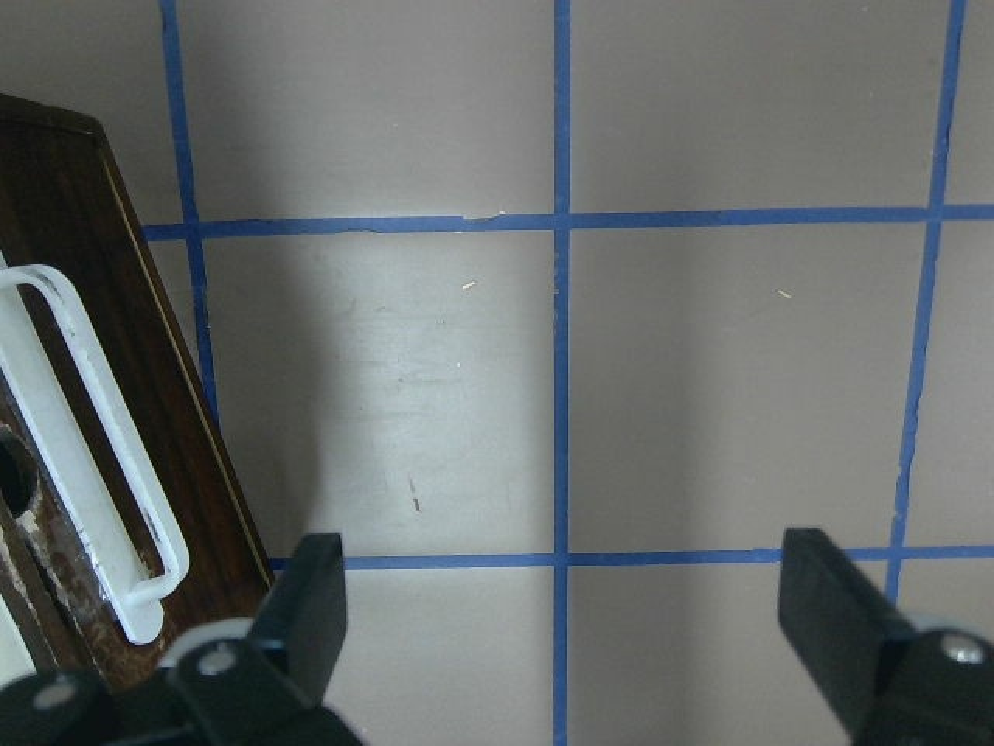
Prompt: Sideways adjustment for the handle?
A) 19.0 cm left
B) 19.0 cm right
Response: A

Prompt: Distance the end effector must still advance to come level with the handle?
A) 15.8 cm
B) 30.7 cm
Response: A

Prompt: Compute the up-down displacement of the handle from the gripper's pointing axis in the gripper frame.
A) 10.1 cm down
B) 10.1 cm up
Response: A

